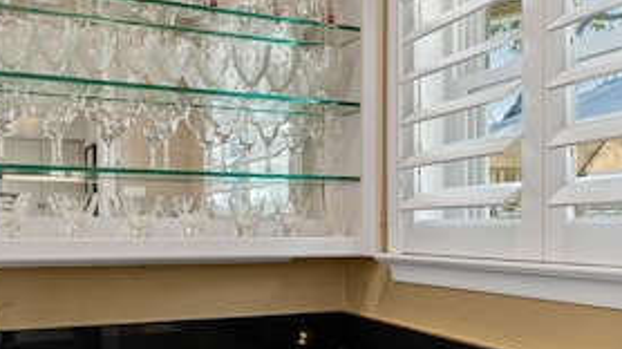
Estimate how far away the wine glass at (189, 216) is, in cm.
192.1
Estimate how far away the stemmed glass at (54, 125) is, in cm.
178.9
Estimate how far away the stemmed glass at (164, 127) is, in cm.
190.5
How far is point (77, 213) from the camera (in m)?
1.801
